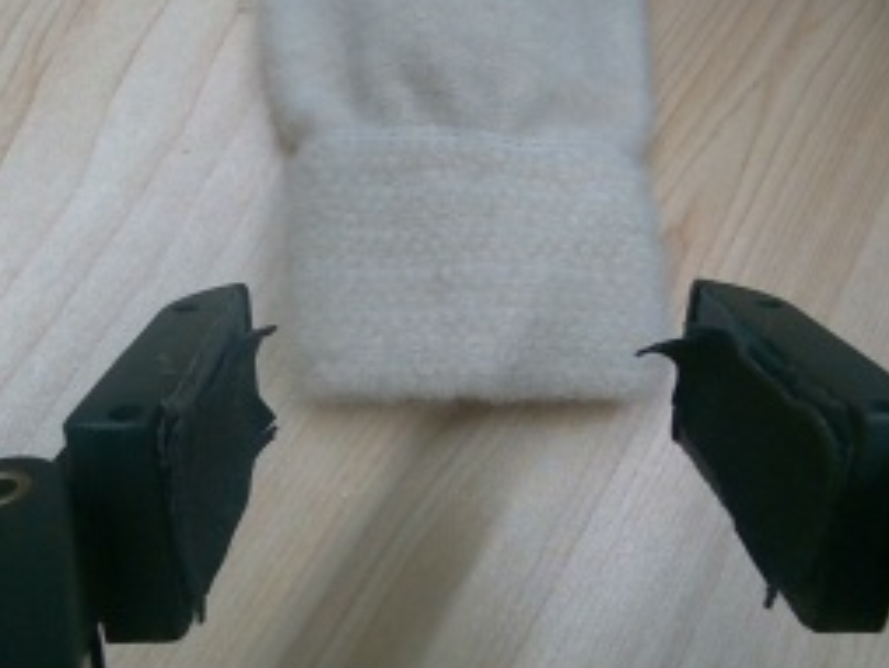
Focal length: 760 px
### Width across the ribbed cuff @ (467, 267), please. [mm]
51 millimeters

### The ribbed cuff @ (467, 267): how long in mm?
76 millimeters

### How far away from the viewer does the ribbed cuff @ (467, 267) sit in mm?
142 millimeters

